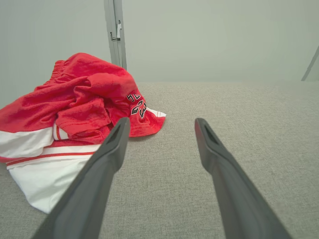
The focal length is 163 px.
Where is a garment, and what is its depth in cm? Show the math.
Location: (70, 106)
Opposite edges: (11, 176), (132, 76)
Size in pixels = √((132 − 11)² + (176 − 76)²) = 157 px
Physical size ≈ 20.1 cm
Depth = focal length × physical size ÷ size in pixels = 163 × 20.1 ÷ 157 = 20.9 cm
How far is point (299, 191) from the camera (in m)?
0.202
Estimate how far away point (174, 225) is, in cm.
17.0
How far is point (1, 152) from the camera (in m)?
0.184
